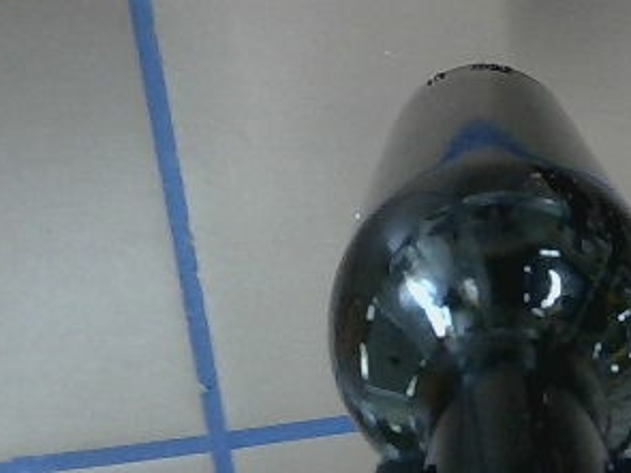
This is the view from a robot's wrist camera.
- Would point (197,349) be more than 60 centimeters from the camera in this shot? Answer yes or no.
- No
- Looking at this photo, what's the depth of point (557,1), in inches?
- Around 17.4 inches.
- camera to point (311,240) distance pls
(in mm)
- It's 485 millimeters away.
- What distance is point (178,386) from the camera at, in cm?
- Somewhere near 51.2 centimeters.
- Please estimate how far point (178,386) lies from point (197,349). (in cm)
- Around 2.2 centimeters.
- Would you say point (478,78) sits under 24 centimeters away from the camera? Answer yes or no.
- No
